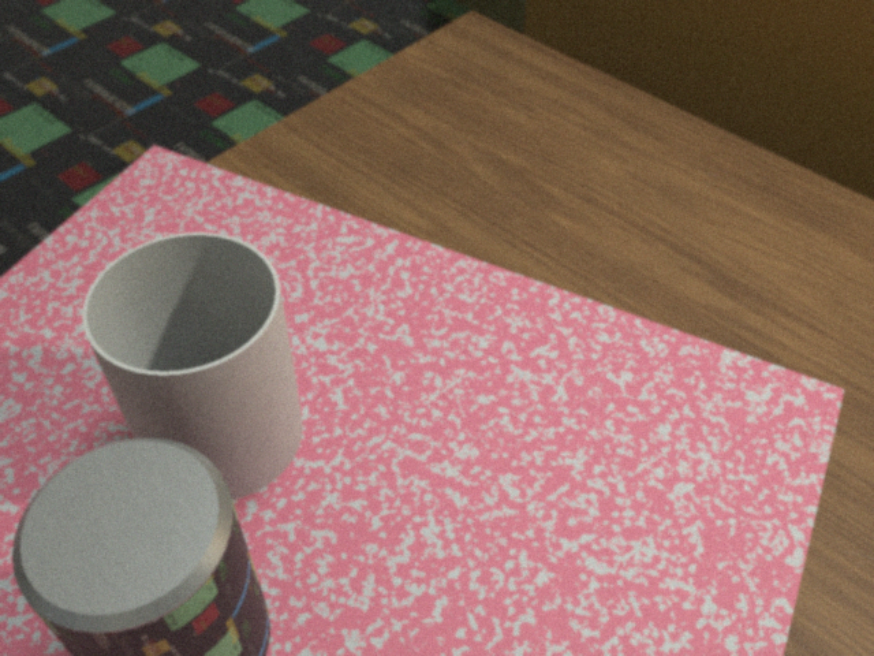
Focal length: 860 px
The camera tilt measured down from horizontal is 49 degrees.
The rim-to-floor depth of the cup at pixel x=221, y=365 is 98mm.
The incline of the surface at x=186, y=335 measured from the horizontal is 89 degrees.
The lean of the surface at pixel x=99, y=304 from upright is 0 degrees.
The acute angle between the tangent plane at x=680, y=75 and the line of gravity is 0 degrees.
